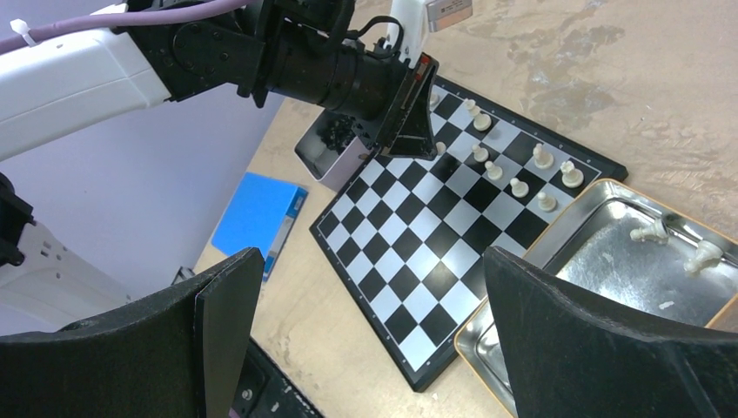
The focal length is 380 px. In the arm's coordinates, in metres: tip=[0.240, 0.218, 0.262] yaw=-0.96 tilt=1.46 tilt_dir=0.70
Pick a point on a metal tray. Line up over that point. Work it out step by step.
Metal tray: at (600, 261)
Spot straight below the gripper: (549, 348)
Gap right in the picture ≈ 0.055 m
Gap up in the picture ≈ 0.065 m
Picture right, in the arm's axes = (cos(yaw), sin(yaw)) = (cos(-0.96), sin(-0.96)) = (0.574, -0.819)
Picture up, in the arm's axes = (-sin(yaw), cos(yaw)) = (0.819, 0.574)
Move = gap right * picture right + gap up * picture up = 0.055 * (0.574, -0.819) + 0.065 * (0.819, 0.574) = (0.085, -0.008) m
Target = tip + move = (0.240, 0.218) + (0.085, -0.008) = (0.325, 0.210) m
Distance to move = sqrt(0.085^2 + (-0.008)^2) = 0.085 m
Already lined up (within 0.02 m)? 0.085 >= 0.02, so no
